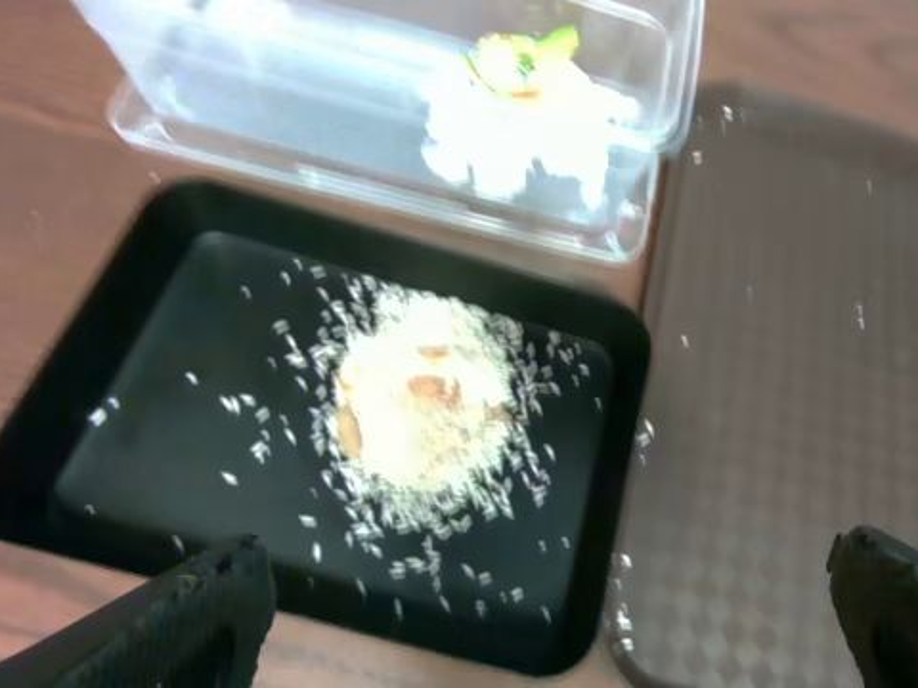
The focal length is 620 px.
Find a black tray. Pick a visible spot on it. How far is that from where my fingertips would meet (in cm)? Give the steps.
Where the fingertips would meet: at (541, 565), depth ~ 9.5 cm
Black tray: at (108, 494), depth ~ 29.0 cm
Ahead = object depth - fingertip depth = 29.0 - 9.5 = 19.5 cm
Right of the fingertips ~ -20.7 cm
Down from the fingertips ~ 3.6 cm
Straight-line distance = sqrt(ahead**2 + right**2 + down**2) = sqrt(19.5**2 + (-20.7)**2 + 3.6**2) = 28.7 cm
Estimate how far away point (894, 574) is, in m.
0.080
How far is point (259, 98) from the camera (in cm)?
35.8
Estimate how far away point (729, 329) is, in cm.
38.2
